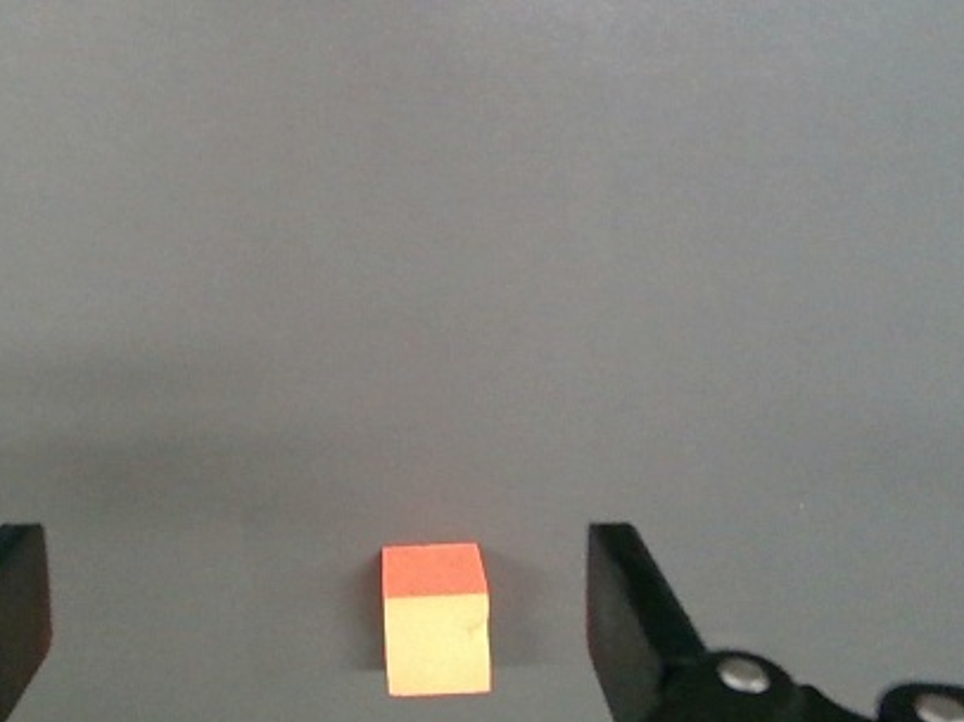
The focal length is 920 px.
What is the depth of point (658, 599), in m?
0.123
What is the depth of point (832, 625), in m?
0.588
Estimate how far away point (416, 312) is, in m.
0.560
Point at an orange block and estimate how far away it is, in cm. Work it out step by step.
Pixel: (435, 590)
Endpoints: (386, 621), (488, 618)
Size in pixels = sqrt((488 - 386)^2 + (621 - 618)^2) = 102 px
True size: about 5.9 cm
Distance from the camera = focal length * true size / size in pixels = 920 * 5.9 / 102 = 53.2 cm
